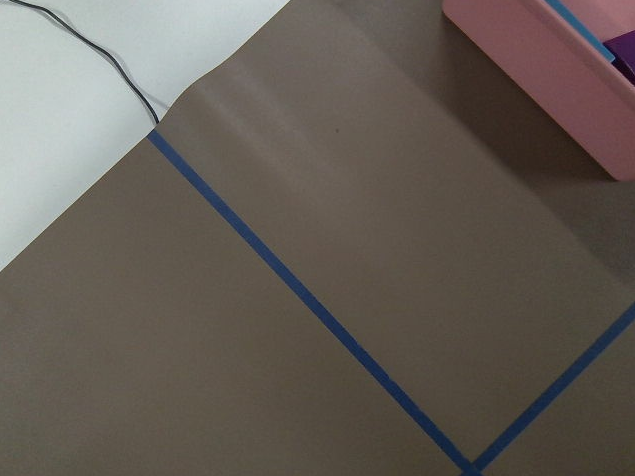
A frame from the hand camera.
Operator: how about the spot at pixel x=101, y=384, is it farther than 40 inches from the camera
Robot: no
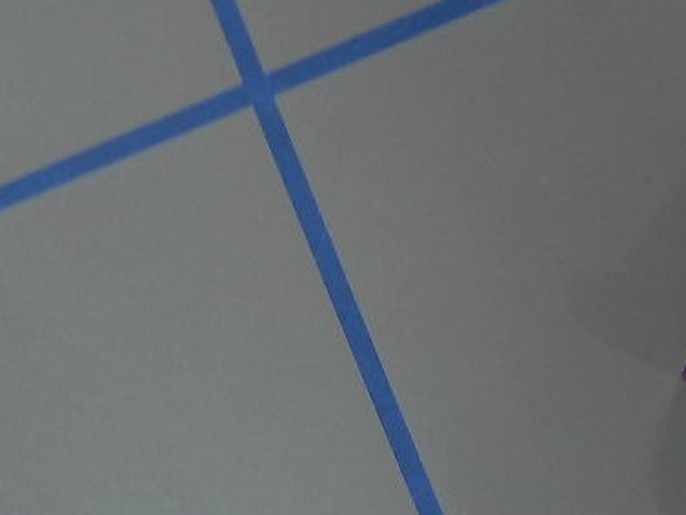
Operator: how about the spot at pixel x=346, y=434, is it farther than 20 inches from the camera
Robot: no
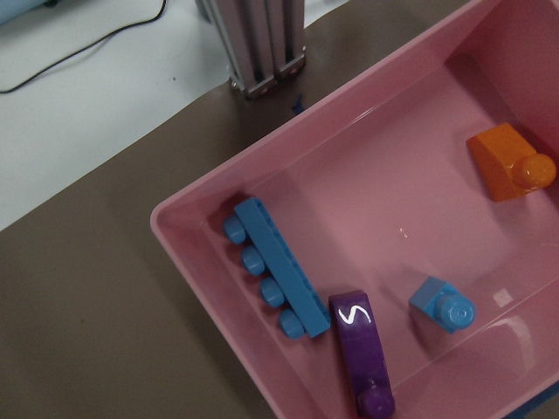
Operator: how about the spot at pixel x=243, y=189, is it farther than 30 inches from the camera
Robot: no
